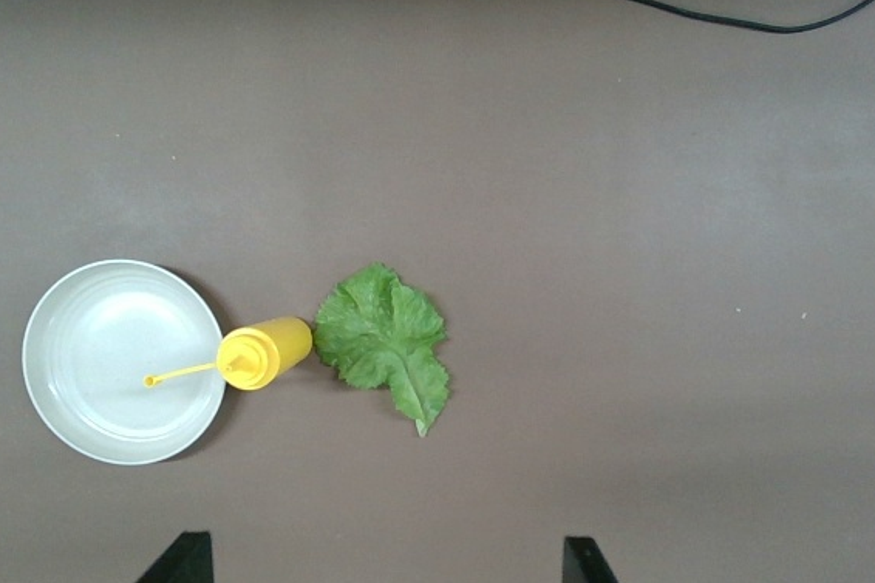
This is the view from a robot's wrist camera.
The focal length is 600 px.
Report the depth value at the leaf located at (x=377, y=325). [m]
~0.575 m
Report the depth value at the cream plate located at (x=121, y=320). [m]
~0.585 m
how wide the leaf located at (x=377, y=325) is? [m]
~0.142 m
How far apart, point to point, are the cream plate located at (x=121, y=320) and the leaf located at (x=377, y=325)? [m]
~0.254 m
